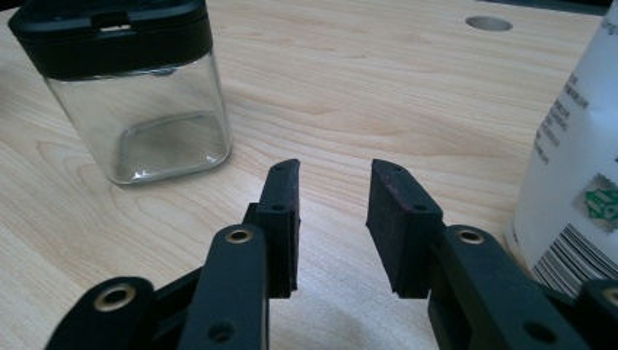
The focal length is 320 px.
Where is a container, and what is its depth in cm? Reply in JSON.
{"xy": [121, 54], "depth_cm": 12.3}
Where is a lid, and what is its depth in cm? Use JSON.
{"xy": [91, 38], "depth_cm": 11.7}
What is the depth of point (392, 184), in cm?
8.5
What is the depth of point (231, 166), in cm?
18.6
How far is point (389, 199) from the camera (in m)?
0.08
